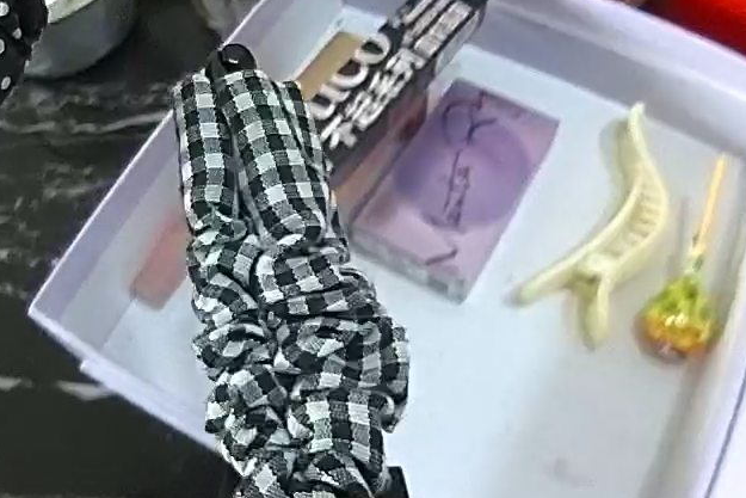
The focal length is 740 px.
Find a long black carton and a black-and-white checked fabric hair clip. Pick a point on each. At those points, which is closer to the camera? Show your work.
Long black carton: pixel (406, 50), depth ≈ 26.1 cm
Black-and-white checked fabric hair clip: pixel (282, 241), depth ≈ 12.0 cm
Compare the depths: 12.0 < 26.1
Answer: black-and-white checked fabric hair clip
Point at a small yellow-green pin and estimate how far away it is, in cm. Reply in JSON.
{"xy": [683, 301], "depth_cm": 24.5}
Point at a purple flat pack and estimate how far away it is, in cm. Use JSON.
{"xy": [455, 182], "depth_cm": 28.2}
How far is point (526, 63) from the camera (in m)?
0.323
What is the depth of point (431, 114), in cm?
29.8
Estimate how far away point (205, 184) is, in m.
0.126
